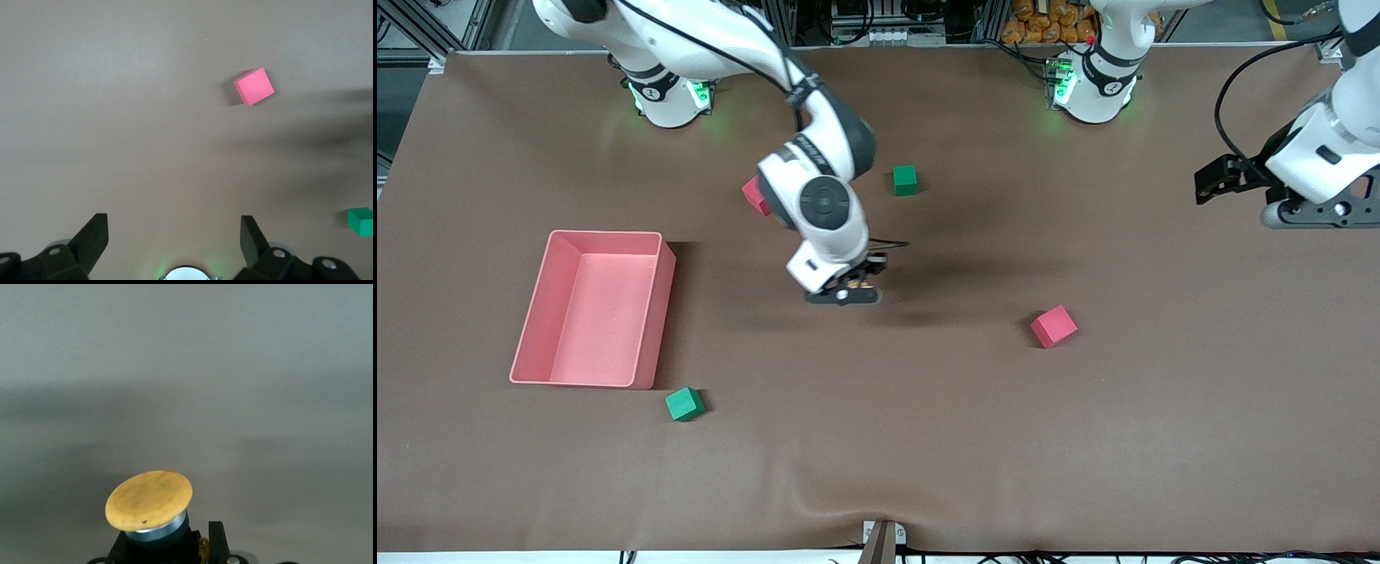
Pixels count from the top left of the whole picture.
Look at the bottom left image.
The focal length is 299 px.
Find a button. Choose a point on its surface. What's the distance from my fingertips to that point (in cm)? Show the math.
Where the fingertips would meet: at (172, 536), depth ≈ 16.4 cm
Button: at (150, 502), depth ≈ 12.8 cm
Ahead = object depth - fingertip depth = 12.8 - 16.4 = -3.6 cm
Right of the fingertips ≈ -0.7 cm
Down from the fingertips ≈ -2.8 cm
Straight-line distance = √(ahead² + right² + down²) = √((-3.6)² + (-0.7)² + (-2.8)²) = 4.6 cm
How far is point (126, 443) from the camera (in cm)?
26.9
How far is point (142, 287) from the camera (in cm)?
23.9
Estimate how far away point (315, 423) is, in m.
0.261
